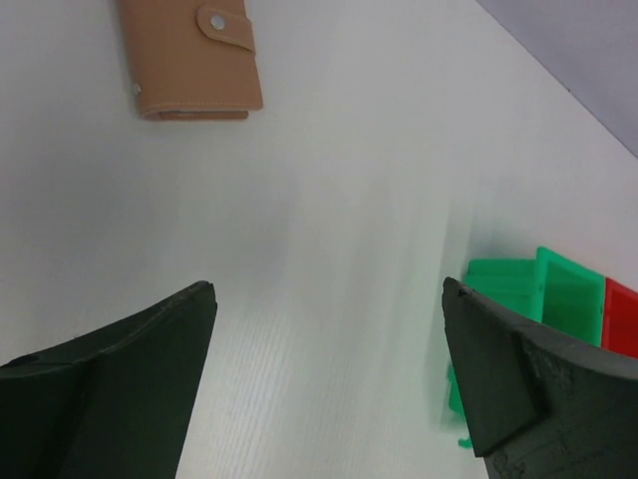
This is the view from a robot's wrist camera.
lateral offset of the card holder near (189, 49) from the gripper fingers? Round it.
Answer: 8 centimetres to the left
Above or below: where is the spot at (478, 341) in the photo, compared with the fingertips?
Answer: Below
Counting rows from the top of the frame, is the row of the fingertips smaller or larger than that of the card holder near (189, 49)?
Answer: Larger
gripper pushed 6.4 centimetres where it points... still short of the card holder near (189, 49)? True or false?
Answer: True
